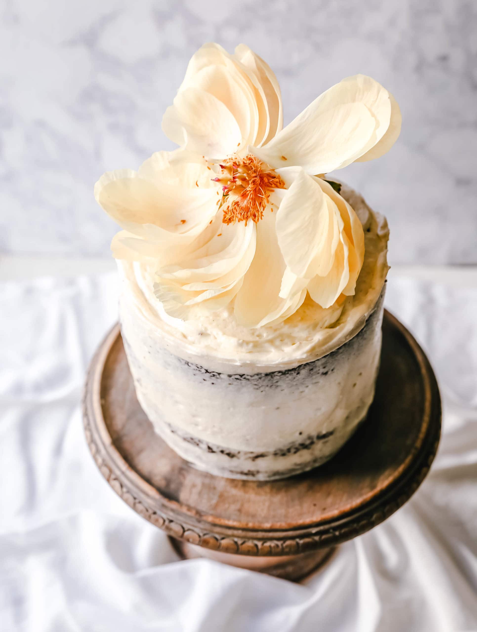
the cake near 253,268 or the wooden cake stand near 281,504 farther away - the wooden cake stand
the white flower near 249,193 breadth - 15.2 cm
the cake near 253,268 real width - 14.0 cm
